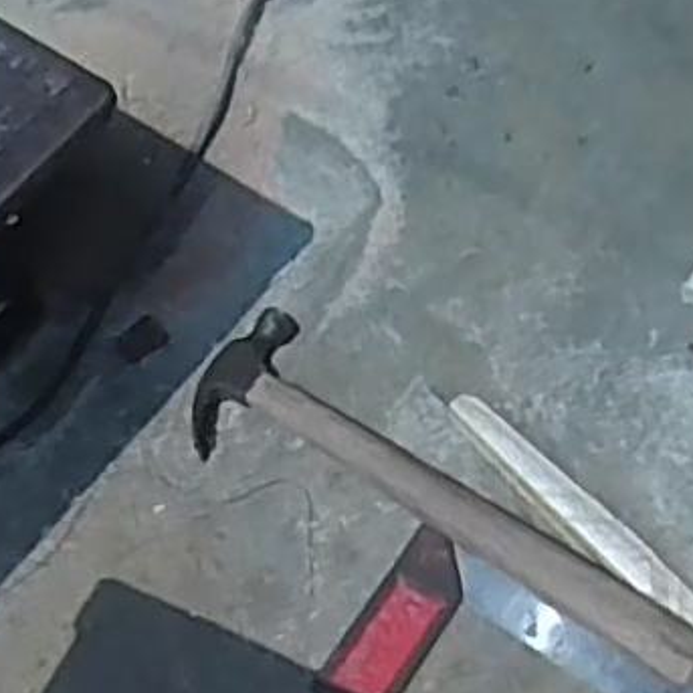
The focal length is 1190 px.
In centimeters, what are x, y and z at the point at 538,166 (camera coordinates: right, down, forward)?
(13.0, -12.2, 80.1)

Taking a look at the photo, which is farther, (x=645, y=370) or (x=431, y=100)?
(x=431, y=100)

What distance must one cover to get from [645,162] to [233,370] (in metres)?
0.308

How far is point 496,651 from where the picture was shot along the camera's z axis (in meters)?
0.653

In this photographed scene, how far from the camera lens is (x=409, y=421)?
725 millimetres

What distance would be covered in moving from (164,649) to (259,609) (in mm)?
56

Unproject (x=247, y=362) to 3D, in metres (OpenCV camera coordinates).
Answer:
(-0.060, 0.009, 0.731)

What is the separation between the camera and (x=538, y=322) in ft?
2.441

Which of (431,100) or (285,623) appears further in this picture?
(431,100)

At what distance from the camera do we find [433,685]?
648mm

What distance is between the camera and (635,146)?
0.798 metres

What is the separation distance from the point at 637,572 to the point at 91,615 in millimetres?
302

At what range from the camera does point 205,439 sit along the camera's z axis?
722 mm

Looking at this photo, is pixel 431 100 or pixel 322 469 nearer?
pixel 322 469

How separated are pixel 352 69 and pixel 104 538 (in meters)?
0.373

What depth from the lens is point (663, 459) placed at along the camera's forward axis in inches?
27.39

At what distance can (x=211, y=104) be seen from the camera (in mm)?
834

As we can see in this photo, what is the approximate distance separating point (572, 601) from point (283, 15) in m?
0.483

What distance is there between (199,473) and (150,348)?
0.091 m

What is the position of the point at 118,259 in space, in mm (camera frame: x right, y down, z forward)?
(-148, -57, 774)

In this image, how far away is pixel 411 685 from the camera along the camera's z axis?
0.649m
